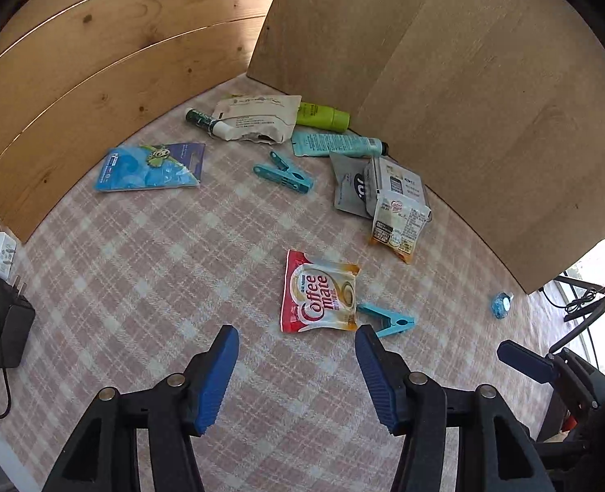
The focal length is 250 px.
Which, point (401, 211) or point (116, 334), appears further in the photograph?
point (401, 211)

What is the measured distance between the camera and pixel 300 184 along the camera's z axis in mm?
218

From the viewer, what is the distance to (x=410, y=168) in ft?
0.923

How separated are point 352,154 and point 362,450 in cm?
28.2

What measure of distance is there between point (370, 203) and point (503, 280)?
23.4 centimetres

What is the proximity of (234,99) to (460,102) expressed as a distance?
25.2cm

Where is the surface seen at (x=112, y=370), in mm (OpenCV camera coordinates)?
(-137, 87, 125)

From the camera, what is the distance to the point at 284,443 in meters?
0.137

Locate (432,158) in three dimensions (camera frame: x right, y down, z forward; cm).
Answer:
(15.4, -10.6, 25.9)

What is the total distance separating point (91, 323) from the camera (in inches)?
5.23

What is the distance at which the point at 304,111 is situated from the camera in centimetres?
26.0

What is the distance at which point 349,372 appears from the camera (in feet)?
0.560

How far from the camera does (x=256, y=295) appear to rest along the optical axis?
0.179m

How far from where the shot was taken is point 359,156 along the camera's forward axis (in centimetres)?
25.9

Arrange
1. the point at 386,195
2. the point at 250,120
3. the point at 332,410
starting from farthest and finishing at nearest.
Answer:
the point at 250,120, the point at 386,195, the point at 332,410

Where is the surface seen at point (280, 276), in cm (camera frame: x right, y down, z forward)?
(-1.7, 2.3, 18.9)

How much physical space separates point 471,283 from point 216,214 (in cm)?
28.0

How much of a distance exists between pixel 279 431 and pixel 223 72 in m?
0.396

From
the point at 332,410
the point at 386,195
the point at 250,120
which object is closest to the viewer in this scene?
the point at 332,410

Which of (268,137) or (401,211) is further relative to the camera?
(268,137)

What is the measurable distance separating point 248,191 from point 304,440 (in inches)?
8.13

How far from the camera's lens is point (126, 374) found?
0.128 m

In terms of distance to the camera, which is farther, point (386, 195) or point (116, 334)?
point (386, 195)
